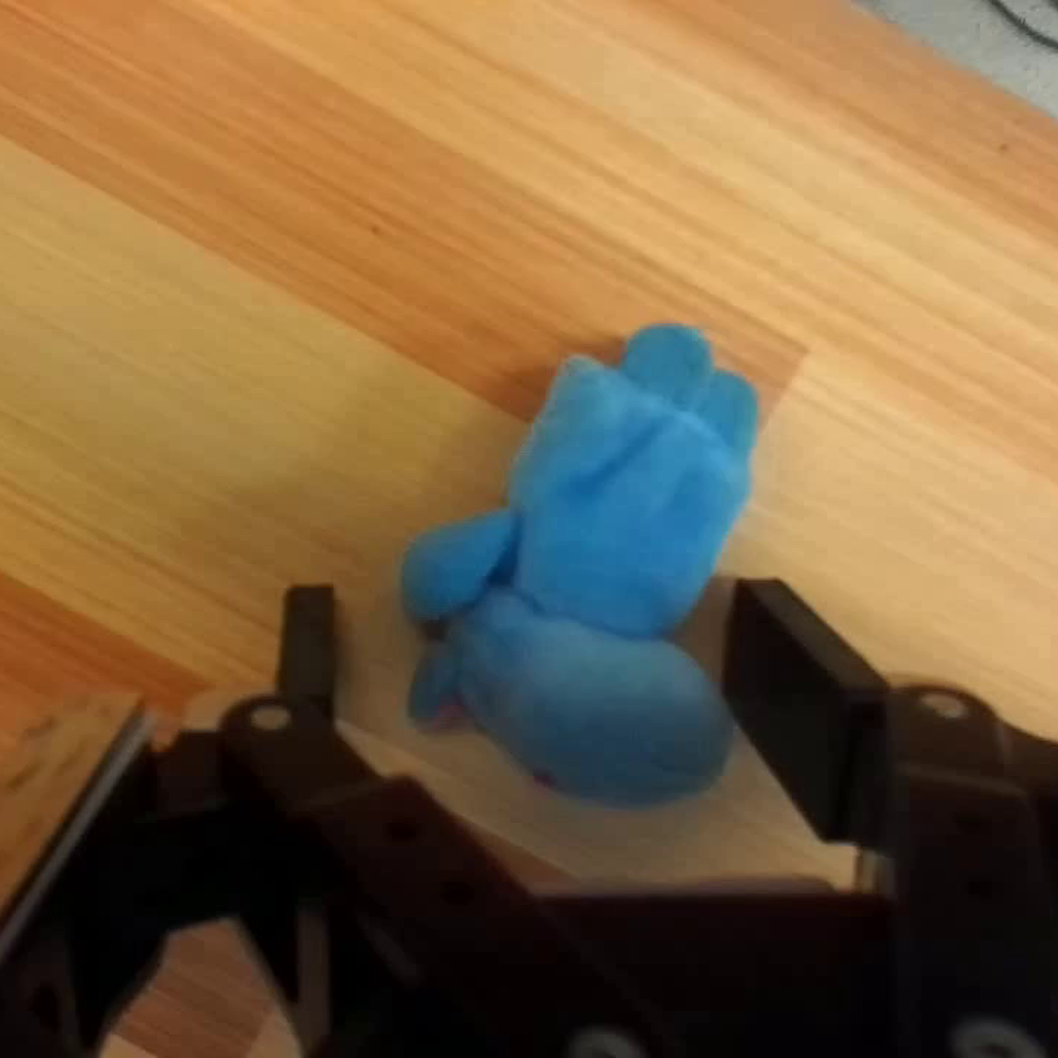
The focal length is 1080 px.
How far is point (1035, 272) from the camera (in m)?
0.163
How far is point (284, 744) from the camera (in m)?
0.116
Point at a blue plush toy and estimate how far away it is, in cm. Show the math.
Location: (562, 582)
Opposite edges: (555, 787), (591, 358)
Span in pixels = sqrt((591 - 555)^2 + (787 - 358)^2) = 431 px
True span ≈ 6.0 cm
Distance from the camera = focal length * true span / span in pixels = 1080 * 6.0 / 431 = 15.0 cm
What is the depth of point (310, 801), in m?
0.100
